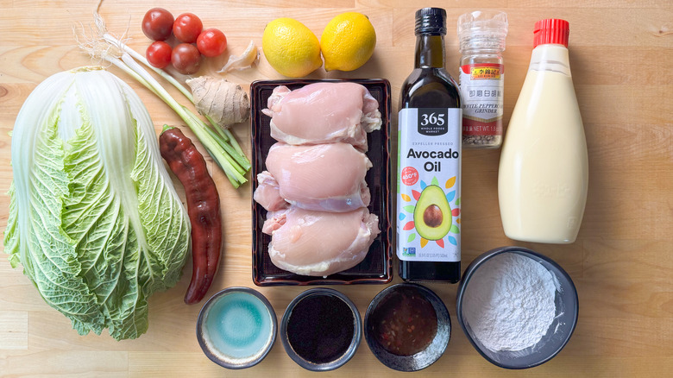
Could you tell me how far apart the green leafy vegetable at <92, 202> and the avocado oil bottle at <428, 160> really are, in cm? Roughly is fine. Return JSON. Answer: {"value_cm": 31}
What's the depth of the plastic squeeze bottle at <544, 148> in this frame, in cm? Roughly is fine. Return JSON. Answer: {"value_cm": 48}
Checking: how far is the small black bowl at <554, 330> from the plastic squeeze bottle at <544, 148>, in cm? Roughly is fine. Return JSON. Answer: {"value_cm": 18}
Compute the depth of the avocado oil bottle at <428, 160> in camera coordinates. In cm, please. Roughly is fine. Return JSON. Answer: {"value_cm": 47}
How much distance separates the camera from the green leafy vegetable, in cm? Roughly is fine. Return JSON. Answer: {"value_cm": 46}
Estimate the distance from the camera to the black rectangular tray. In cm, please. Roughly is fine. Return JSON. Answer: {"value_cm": 51}
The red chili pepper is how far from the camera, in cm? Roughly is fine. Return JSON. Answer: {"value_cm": 52}
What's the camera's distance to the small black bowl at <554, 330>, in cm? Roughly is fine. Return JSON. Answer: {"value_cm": 50}
